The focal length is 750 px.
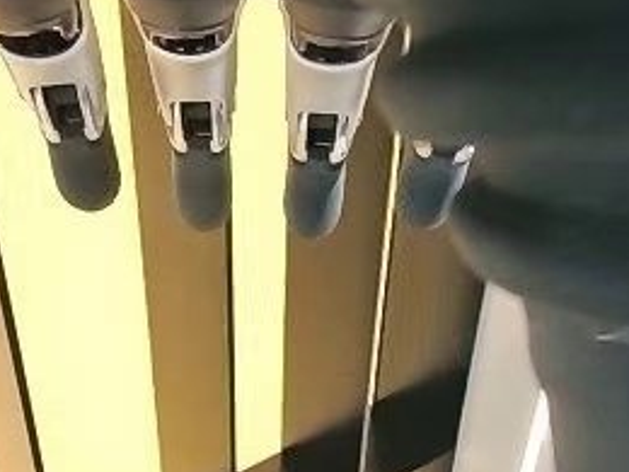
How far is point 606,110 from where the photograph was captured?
61 millimetres

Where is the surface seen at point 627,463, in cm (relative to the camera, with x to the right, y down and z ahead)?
(3.0, 2.2, 7.4)

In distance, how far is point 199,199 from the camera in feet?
0.624

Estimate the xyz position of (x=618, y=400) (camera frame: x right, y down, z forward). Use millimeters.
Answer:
(28, 16, 72)

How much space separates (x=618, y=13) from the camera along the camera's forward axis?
5.8cm

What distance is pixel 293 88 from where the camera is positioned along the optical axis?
16.5 cm

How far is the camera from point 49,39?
12.2cm

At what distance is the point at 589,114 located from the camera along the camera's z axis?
0.201 feet

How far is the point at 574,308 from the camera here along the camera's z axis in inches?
2.75

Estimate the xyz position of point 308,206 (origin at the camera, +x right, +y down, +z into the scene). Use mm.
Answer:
(-2, -7, 200)

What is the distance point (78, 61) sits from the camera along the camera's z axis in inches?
5.27

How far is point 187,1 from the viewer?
10.6cm
